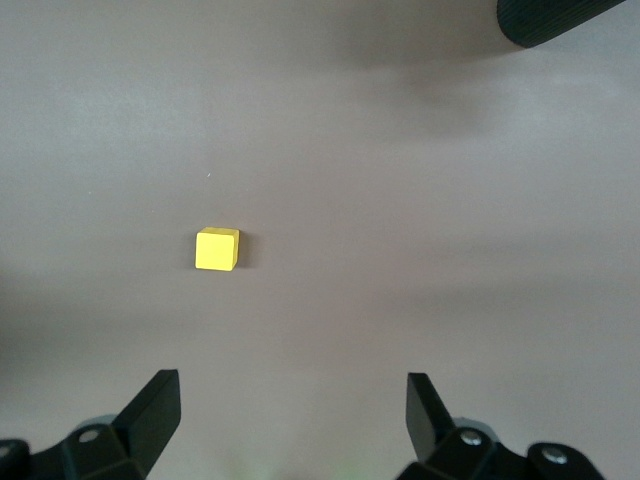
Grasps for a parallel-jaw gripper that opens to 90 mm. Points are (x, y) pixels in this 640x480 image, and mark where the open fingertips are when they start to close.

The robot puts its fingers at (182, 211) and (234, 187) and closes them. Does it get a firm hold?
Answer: No

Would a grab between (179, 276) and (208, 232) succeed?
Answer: No

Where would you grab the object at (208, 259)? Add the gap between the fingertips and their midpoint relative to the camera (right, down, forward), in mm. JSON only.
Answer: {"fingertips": [[193, 232], [246, 262]], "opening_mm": 85, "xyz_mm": [-145, 8, 551]}

